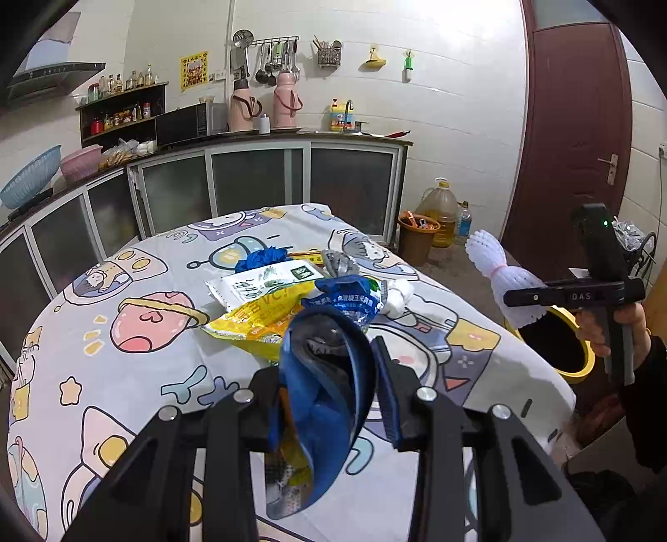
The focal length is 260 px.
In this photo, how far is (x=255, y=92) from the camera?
1.39 m

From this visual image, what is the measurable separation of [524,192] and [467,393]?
210.4 centimetres

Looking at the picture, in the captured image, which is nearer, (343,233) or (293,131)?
(343,233)

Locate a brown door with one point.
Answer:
(575,125)

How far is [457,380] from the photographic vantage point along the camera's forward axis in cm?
27.5

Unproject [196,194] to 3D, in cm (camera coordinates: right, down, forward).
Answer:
(-84.1, -55.5, 134.1)

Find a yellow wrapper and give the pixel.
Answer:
[250,321]

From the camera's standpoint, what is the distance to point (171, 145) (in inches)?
51.60

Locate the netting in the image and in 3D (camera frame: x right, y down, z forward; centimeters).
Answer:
[500, 271], at (19.4, -1.5, 25.2)

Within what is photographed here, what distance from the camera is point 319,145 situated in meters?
1.17

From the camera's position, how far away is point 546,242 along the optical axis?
4.478ft

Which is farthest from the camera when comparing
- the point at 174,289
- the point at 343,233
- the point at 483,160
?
the point at 483,160

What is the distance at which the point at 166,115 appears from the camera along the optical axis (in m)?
1.18

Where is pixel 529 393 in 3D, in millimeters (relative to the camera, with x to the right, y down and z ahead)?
(256, 142, 239)

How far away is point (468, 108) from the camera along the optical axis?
1.39 metres

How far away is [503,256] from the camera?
0.883 ft

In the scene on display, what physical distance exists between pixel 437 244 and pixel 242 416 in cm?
193.4

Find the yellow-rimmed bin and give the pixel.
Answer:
(584,367)

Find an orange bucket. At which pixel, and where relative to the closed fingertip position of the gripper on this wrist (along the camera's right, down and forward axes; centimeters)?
(417, 240), offset (50.2, -29.9, 132.6)

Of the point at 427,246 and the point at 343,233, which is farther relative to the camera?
the point at 427,246

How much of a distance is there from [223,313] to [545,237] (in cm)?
203.2

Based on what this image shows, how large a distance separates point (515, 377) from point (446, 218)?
1.67 meters

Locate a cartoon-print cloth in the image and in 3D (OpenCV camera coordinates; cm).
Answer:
[125,355], at (-29.4, 10.0, 26.4)
